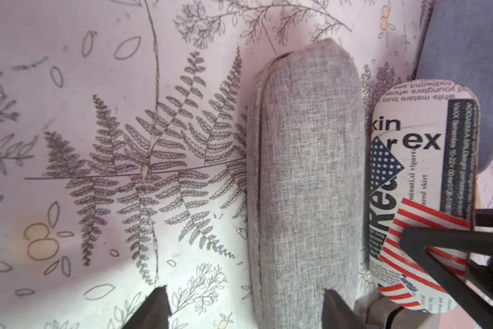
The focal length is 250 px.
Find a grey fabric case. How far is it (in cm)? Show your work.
Location: (306, 194)
Endpoints: (247, 205), (363, 205)
Span in pixels = 363 - 247 = 116 px
True span ≈ 6.1 cm
Depth = focal length · true span / span in pixels = 250 · 6.1 / 116 = 13.1 cm
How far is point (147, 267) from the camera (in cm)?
11.3
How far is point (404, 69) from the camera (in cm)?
21.4
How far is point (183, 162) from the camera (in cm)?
11.7
